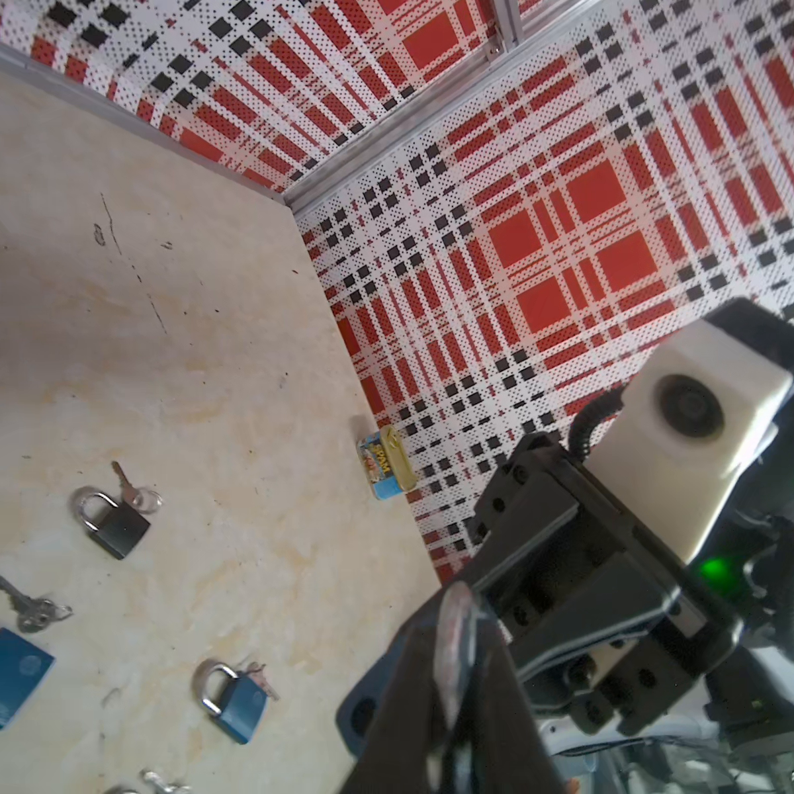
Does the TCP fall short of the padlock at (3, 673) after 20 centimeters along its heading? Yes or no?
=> no
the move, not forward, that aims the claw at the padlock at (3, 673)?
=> left: 25.0 centimeters, down: 15.7 centimeters
